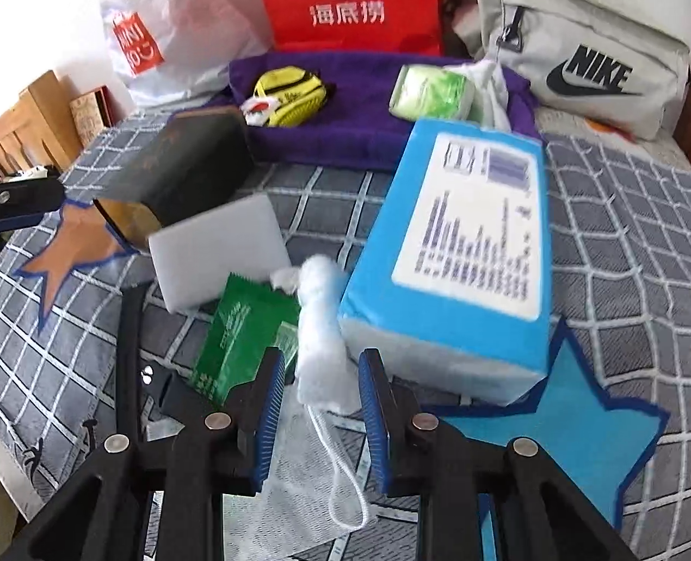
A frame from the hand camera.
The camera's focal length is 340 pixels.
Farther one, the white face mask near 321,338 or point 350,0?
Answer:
The farther one is point 350,0.
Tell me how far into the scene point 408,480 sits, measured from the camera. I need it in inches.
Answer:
About 2.5 in from the camera.
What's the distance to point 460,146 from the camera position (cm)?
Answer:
That's 17.9 cm.
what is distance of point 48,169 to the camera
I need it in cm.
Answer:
Looks like 77.7 cm.
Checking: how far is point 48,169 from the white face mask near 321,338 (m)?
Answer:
My estimate is 1.268 m.
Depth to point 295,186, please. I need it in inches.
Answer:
It's roughly 10.2 in from the lens.
